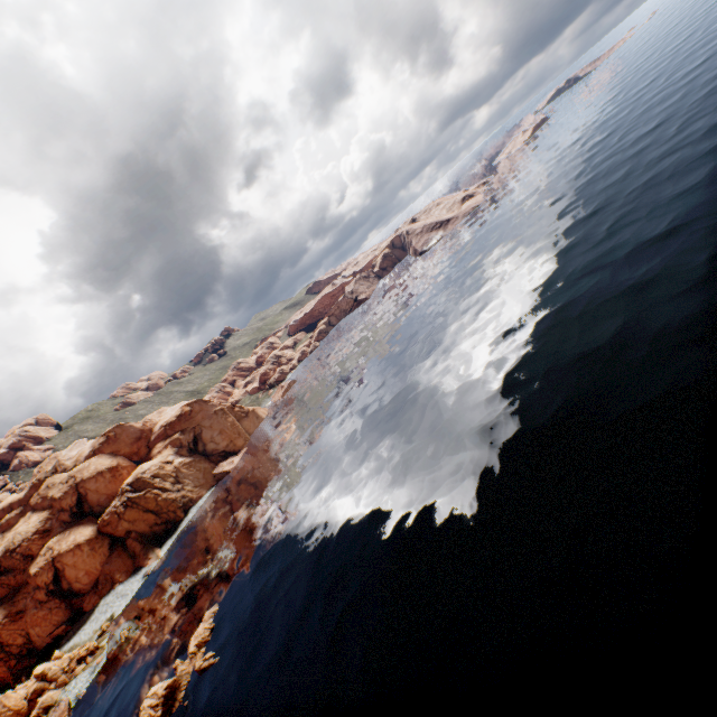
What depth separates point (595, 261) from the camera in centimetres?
4528

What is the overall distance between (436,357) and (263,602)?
39.3m

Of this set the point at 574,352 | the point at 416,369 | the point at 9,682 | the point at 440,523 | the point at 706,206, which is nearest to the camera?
the point at 440,523

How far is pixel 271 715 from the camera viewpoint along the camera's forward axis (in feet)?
91.6

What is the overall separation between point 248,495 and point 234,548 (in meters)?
14.1

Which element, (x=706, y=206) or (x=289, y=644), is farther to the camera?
(x=706, y=206)

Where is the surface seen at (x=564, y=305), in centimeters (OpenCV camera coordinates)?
(2453, -635, 4278)

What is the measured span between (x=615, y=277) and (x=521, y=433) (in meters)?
22.5

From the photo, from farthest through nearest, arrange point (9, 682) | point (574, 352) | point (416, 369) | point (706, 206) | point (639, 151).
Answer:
point (9, 682), point (639, 151), point (416, 369), point (706, 206), point (574, 352)

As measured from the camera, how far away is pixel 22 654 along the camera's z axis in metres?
74.9

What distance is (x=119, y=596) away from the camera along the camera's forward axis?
241 ft

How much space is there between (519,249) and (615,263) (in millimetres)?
27497

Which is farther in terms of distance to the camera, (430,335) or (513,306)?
(430,335)

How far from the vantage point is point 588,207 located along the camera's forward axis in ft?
195

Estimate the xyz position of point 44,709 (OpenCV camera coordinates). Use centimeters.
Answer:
(-4769, 5330, 5441)

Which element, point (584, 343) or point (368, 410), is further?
point (368, 410)

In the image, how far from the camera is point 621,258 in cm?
4188

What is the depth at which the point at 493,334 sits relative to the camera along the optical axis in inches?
1943

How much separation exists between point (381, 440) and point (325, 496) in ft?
34.5

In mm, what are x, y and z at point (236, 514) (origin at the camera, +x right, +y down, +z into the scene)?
(-22230, 28581, 65562)

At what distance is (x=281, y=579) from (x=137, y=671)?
2742 cm

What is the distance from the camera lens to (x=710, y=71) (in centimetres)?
6831

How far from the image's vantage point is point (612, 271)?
135 ft
